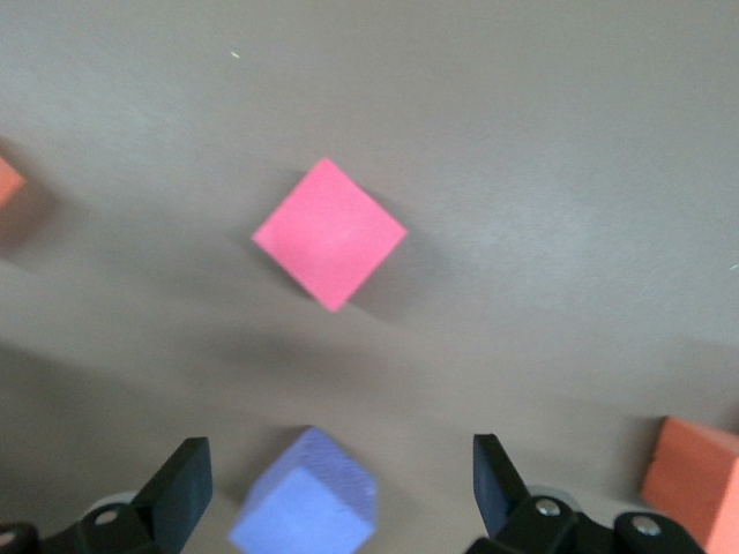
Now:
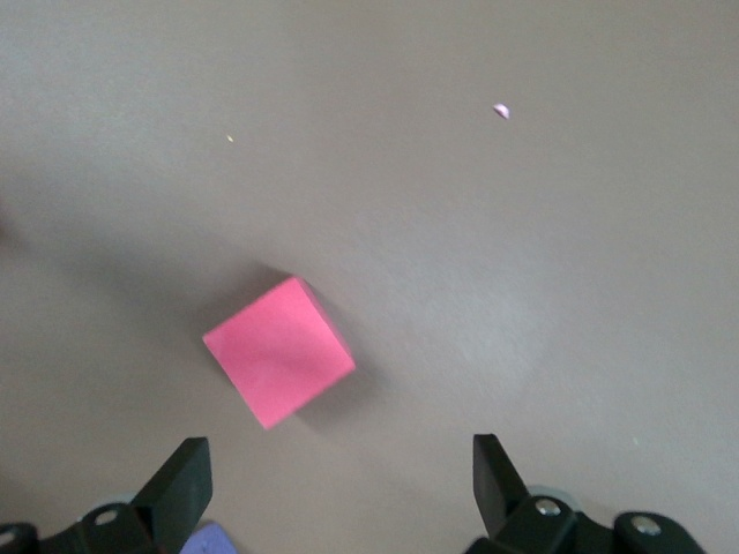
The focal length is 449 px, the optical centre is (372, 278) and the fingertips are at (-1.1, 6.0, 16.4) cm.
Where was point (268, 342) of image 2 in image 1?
[315, 228]
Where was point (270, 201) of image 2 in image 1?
[289, 105]
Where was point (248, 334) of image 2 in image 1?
[294, 223]
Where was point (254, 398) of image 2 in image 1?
[313, 284]
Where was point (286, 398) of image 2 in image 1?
[344, 281]
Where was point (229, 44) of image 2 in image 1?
out of view
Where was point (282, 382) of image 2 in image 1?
[336, 263]
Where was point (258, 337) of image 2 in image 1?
[304, 225]
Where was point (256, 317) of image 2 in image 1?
[299, 206]
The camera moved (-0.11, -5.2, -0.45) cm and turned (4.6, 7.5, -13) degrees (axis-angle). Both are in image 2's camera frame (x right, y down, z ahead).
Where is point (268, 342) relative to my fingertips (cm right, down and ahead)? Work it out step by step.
In image 1: (315, 228)
Lens distortion: small
With the camera's turn undone = (315, 228) rotated by (-4.6, -7.5, 13) degrees = (264, 245)
Shift in y = 245 - 342 = -97 px
Pixels from centre = 245 - 278 = -33 px
Depth = (focal length * move down - pixels from centre * move ahead) / shift = (449 * (-5.2) - (-33) * (-0.45)) / (-97) = (-2334.8 - 14.85) / (-97) = -2349.65 / (-97) = 24.2 cm
Right of the camera = (x - centre x) * depth / focal length = (268 - 372) * 24.2 / 449 = -5.6 cm
Down from the camera = (y - centre y) * depth / focal length = (342 - 278) * 24.2 / 449 = 3.4 cm
From the fingertips = (right, down, depth) - fingertips = (-5.6, 3.4, 24.2) - (-1.1, 6.0, 16.4) = (-4.5, -2.6, 7.8) cm
Would the fingertips close on that exact spot? no
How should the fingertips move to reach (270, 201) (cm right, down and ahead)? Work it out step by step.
In image 1: (289, 105)
Lens distortion: small
With the camera's turn undone = (289, 105) rotated by (-4.6, -7.5, 13) degrees = (268, 120)
Shift in y = 120 - 201 = -81 px
Pixels from centre = 120 - 278 = -158 px
Depth = (focal length * move down - pixels from centre * move ahead) / shift = (449 * (-5.2) - (-158) * (-0.45)) / (-81) = (-2334.8 - 71.1) / (-81) = -2405.9 / (-81) = 29.7 cm
Right of the camera = (x - centre x) * depth / focal length = (270 - 372) * 29.7 / 449 = -6.7 cm
Down from the camera = (y - centre y) * depth / focal length = (201 - 278) * 29.7 / 449 = -5.1 cm
From the fingertips = (right, down, depth) - fingertips = (-6.7, -5.1, 29.7) - (-1.1, 6.0, 16.4) = (-5.6, -11.1, 13.3) cm
Would the fingertips close on that exact spot? no
